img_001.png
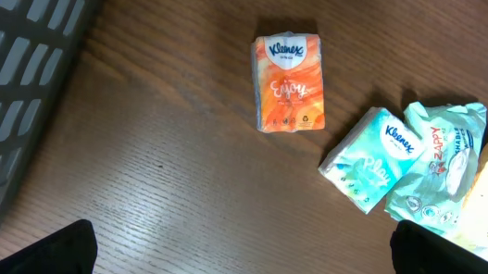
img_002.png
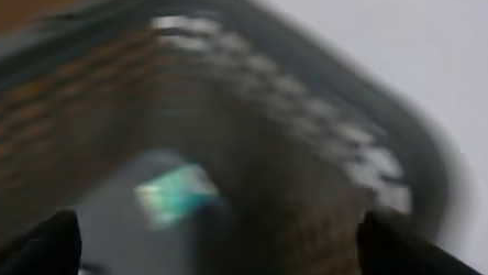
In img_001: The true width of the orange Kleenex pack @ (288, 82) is 54 mm.
